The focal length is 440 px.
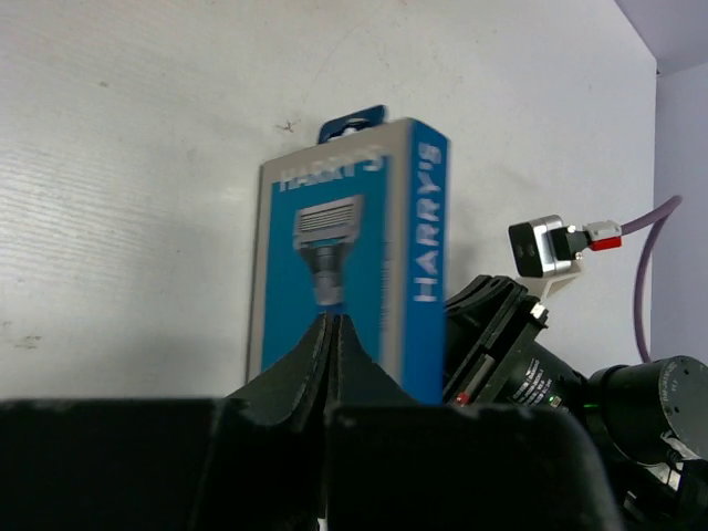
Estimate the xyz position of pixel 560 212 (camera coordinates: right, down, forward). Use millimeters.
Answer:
(251, -69, 521)

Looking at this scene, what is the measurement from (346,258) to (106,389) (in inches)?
5.36

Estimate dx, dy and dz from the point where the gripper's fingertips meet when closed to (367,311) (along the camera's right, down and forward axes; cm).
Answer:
(1.2, 0.2, 5.2)

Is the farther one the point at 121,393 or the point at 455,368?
the point at 455,368

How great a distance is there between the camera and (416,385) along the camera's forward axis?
195 millimetres

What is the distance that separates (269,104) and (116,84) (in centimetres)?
8.9

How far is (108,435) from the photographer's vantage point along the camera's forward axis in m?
0.031

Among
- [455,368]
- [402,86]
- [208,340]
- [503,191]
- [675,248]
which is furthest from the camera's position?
[675,248]

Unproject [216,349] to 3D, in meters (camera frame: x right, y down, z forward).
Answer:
(-0.078, 0.045, 0.250)

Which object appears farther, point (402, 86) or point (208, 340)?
point (402, 86)

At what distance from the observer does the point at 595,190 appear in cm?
58.7

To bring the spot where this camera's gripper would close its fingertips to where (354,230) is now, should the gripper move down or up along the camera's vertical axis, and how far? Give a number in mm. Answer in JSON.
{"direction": "up", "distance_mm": 37}

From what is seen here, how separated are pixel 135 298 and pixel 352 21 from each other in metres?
0.251

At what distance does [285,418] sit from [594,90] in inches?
27.19

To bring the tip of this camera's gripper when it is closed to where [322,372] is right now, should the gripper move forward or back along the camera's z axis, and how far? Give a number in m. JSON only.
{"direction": "back", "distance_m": 0.055}

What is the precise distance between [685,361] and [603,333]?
15.01 inches

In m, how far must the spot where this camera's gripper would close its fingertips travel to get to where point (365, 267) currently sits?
0.060

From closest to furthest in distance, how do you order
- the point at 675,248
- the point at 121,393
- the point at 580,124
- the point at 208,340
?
the point at 121,393, the point at 208,340, the point at 580,124, the point at 675,248

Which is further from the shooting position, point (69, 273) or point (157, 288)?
point (157, 288)

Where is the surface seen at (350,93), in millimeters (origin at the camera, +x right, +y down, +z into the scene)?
(-1, -130, 320)

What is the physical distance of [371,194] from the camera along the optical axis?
0.209 meters

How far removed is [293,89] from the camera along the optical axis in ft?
0.948

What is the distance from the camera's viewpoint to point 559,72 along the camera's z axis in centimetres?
53.1

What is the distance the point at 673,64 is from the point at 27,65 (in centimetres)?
96.2

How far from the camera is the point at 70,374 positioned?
205 millimetres

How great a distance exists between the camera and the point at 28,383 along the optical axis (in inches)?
7.66

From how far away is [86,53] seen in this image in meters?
0.213
